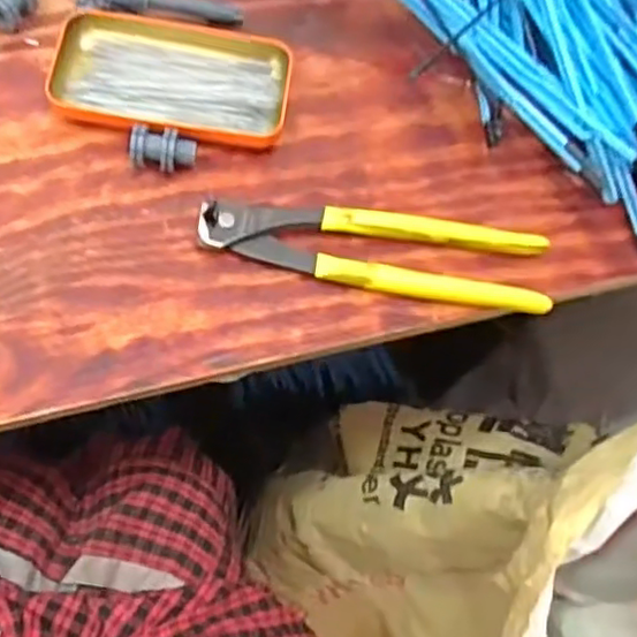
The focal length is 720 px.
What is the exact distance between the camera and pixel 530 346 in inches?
46.04

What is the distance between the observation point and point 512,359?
1.182m

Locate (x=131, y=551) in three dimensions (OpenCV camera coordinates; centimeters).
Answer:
(-14.8, 18.6, 54.5)

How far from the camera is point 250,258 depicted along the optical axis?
420mm

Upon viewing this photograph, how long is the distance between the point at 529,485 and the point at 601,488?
106mm

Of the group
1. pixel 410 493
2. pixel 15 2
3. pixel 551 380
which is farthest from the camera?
pixel 551 380

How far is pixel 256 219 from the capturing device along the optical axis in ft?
1.377

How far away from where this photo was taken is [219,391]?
992 millimetres

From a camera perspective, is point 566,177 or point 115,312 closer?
point 115,312

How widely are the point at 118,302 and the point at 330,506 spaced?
45.4 centimetres

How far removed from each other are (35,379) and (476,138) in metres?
0.312

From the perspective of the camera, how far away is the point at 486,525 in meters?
0.622

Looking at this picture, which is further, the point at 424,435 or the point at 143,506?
the point at 424,435

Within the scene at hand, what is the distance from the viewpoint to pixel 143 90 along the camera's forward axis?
1.492 feet

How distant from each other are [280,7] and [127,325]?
26.4cm

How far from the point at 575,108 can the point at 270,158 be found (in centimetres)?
18.4

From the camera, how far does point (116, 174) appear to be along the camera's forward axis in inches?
16.99

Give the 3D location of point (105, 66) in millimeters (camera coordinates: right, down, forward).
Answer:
(-136, -159, 455)

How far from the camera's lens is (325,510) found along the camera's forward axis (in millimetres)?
777

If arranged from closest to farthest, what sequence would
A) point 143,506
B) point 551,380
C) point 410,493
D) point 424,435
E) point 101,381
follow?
point 101,381 → point 143,506 → point 410,493 → point 424,435 → point 551,380

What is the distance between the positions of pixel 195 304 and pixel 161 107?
13.6cm

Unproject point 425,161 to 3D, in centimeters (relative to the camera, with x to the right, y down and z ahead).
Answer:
(6.5, -9.7, 47.3)

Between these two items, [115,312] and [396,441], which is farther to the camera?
[396,441]
